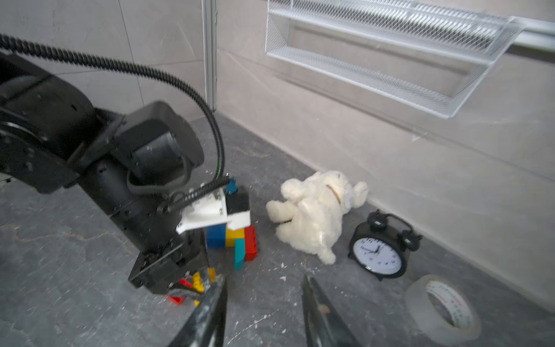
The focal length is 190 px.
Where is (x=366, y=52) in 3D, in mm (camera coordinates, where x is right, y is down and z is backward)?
(232, -265, -453)

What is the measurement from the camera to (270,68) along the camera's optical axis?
25.10 inches

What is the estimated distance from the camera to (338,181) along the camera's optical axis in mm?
463

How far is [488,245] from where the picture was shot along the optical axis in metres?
0.466

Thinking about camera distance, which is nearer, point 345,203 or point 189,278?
point 189,278

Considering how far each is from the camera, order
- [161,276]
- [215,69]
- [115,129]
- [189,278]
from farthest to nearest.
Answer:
[215,69] > [189,278] > [161,276] > [115,129]

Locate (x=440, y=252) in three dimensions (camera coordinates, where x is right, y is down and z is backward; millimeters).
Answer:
(435, 182, -484)

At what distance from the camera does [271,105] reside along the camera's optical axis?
27.26 inches

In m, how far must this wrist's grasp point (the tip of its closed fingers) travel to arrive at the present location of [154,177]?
0.143

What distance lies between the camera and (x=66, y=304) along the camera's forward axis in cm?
30.7

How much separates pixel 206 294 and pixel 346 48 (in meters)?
0.559

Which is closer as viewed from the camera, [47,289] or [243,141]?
[47,289]

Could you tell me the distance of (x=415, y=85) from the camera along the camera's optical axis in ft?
1.376

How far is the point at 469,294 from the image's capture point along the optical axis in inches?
16.46

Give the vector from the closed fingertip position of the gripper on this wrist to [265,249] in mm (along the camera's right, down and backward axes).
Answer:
(-5, 101, -323)

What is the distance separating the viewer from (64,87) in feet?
0.556

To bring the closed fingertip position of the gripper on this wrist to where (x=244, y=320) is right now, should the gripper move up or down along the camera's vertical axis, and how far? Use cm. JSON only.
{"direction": "down", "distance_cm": 17.8}

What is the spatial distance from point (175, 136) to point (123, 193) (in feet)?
0.247

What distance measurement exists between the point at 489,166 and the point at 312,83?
0.442 m

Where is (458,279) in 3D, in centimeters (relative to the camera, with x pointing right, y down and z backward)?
(43.2, 22.2, -43.7)

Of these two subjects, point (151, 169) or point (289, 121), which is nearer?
point (151, 169)

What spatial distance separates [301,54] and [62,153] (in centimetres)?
52.4

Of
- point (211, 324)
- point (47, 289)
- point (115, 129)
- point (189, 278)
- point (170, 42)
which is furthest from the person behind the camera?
point (170, 42)

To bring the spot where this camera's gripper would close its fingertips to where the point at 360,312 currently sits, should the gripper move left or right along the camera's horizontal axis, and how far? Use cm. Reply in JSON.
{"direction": "right", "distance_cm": 17.4}

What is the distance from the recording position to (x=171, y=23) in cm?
63.1

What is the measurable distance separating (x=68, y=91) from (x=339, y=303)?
47.1 cm

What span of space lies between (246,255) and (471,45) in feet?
1.668
